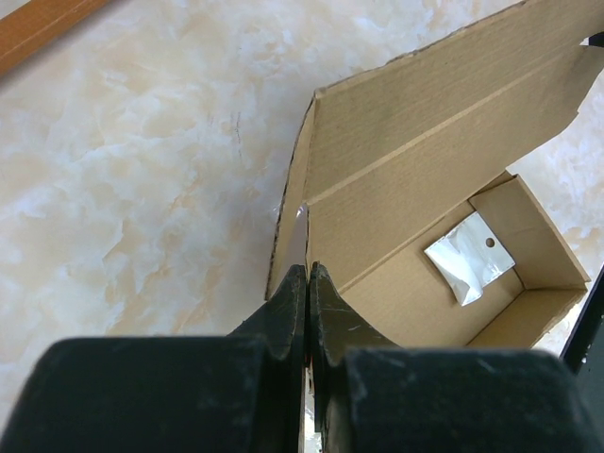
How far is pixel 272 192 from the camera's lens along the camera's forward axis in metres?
0.256

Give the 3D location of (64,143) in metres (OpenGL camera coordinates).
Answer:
(-0.148, 0.051, -0.222)

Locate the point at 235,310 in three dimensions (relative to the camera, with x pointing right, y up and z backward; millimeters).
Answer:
(-45, -52, -233)

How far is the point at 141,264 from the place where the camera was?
222mm

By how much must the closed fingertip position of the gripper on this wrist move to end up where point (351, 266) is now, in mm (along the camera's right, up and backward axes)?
(22, -2, -44)

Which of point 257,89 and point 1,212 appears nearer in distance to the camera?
point 1,212

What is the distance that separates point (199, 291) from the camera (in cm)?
22.9

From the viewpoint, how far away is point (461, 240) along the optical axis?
11.12 inches

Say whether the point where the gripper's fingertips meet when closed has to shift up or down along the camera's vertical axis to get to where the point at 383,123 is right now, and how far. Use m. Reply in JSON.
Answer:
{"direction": "up", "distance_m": 0.054}

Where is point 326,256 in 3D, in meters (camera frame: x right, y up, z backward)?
(0.009, -0.013, -0.167)

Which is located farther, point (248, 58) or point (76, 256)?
point (248, 58)

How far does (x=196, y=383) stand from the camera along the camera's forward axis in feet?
0.104

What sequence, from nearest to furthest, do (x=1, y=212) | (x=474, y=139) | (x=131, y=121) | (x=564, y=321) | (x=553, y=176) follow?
(x=474, y=139), (x=1, y=212), (x=131, y=121), (x=564, y=321), (x=553, y=176)

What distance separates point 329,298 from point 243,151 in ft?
0.572

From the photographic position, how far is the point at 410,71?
0.374 ft

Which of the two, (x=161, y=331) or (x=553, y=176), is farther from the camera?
(x=553, y=176)

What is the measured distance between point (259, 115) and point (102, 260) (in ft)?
0.459

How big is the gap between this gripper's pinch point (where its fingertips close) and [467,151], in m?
0.102

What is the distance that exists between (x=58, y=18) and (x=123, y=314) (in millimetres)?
177

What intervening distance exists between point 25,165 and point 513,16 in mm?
256

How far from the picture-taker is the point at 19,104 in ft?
0.719

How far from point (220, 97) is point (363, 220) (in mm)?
154

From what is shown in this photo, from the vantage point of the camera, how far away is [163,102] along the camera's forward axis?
0.245 metres

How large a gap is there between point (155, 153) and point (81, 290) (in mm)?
94

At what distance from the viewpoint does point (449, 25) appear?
338 millimetres

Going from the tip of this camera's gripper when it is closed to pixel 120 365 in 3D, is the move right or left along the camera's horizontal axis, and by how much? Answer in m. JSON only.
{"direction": "left", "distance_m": 0.018}

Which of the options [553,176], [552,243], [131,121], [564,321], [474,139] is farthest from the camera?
[553,176]
